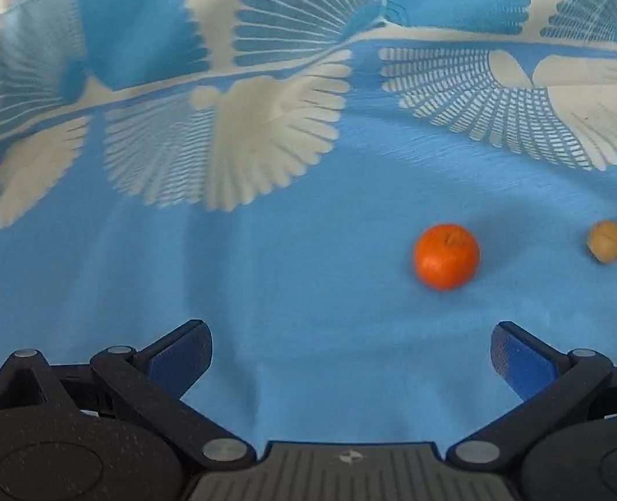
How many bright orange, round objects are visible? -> There is one bright orange, round object visible.
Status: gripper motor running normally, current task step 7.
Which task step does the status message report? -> The status message reports task step 7.
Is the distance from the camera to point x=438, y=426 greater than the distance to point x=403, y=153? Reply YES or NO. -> NO
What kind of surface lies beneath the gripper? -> The surface is covered with a blue fabric bearing a pale, fan-like pattern.
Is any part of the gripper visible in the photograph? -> Yes, part of the gripper is visible along the bottom of the photograph.
